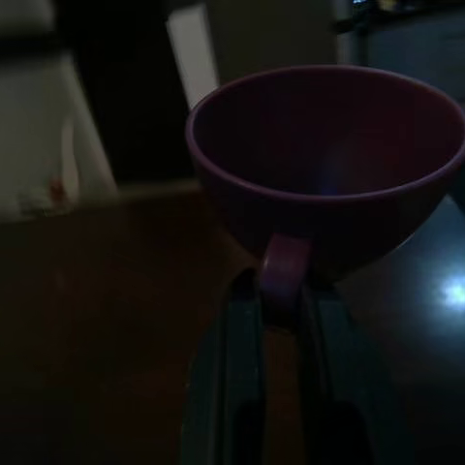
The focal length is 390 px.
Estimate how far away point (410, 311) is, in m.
0.299
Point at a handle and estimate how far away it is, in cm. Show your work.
Location: (288, 254)
Endpoints: (273, 325), (291, 237)
Apparent size = √((291 - 273)² + (325 - 237)²) = 90 px
True size ≈ 2.3 cm
Depth = focal length × true size / apparent size = 390 × 2.3 / 90 = 10.0 cm
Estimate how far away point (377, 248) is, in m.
0.114
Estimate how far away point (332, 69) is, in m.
0.160
